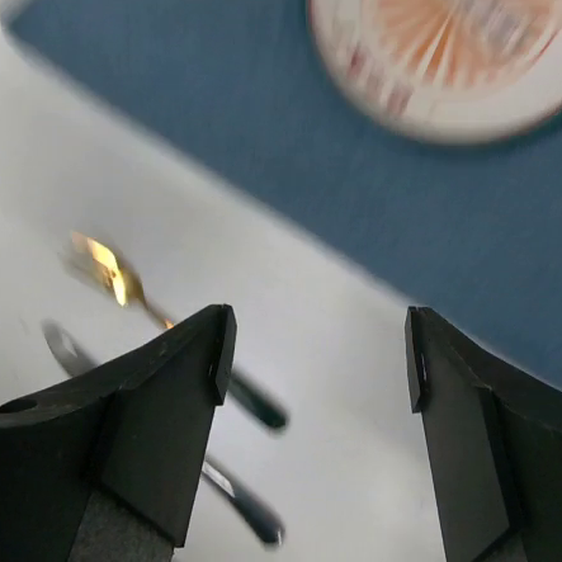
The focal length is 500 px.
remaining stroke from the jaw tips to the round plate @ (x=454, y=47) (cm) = 19.7
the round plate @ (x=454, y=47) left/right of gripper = right
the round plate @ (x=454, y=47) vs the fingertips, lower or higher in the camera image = higher
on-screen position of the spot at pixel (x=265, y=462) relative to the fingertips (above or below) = below
